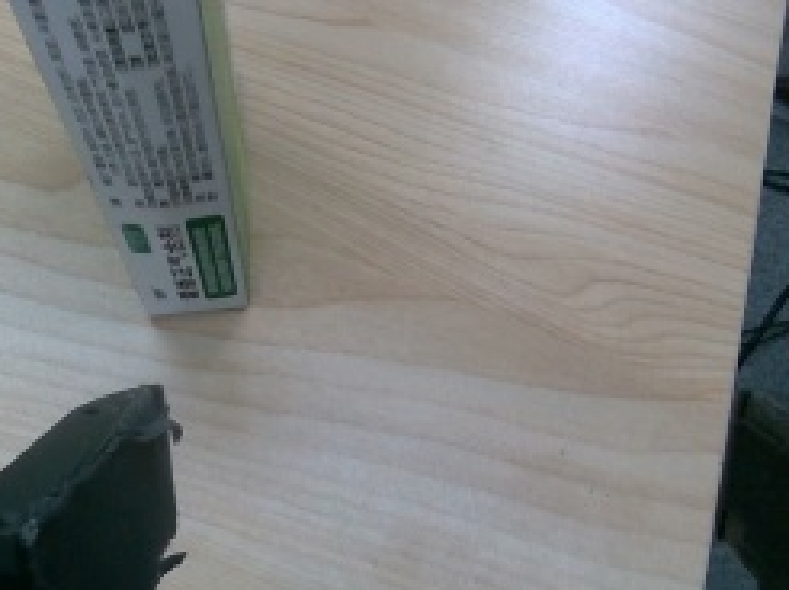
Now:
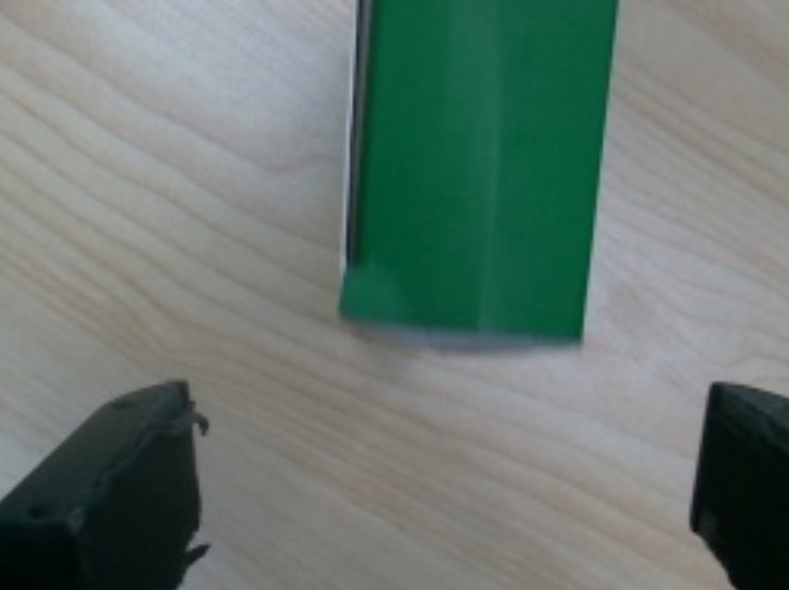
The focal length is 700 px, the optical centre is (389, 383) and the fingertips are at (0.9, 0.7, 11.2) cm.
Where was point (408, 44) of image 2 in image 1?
out of view
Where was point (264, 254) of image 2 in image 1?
[44, 265]
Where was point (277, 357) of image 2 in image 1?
[63, 363]
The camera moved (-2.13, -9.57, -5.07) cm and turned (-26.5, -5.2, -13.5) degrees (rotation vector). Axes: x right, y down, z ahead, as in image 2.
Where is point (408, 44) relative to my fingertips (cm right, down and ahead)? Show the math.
In image 1: out of view, so can't triangulate
Depth by eye ~ 12.7 cm
Right of the camera = (x - centre x) * depth / focal length = (408 - 389) * 12.7 / 700 = 0.3 cm
Down from the camera = (y - centre y) * depth / focal length = (44 - 383) * 12.7 / 700 = -6.2 cm
Offset = (right, down, depth) - fingertips = (0.3, -6.2, 12.7) - (0.9, 0.7, 11.2) = (-0.6, -6.9, 1.5) cm
Between the fingers? no
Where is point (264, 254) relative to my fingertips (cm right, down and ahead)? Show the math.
In image 1: (44, 265)
Lens distortion: small
Corrected for the turn = (44, 265) rotated by (26.5, 5.2, 13.5) degrees = (134, -205)
Shift in y = -205 - 254 = -459 px
Pixels from centre = -205 - 383 = -588 px
Depth = (focal length * move down - pixels from centre * move ahead) / shift = (700 * (-9.57) - (-588) * (-5.07)) / (-459) = (-6699 - 2981.16) / (-459) = -9680.16 / (-459) = 21.1 cm
Right of the camera = (x - centre x) * depth / focal length = (264 - 389) * 21.1 / 700 = -3.8 cm
Down from the camera = (y - centre y) * depth / focal length = (254 - 383) * 21.1 / 700 = -3.9 cm
Offset = (right, down, depth) - fingertips = (-3.8, -3.9, 21.1) - (0.9, 0.7, 11.2) = (-4.7, -4.6, 9.9) cm
Between the fingers? no
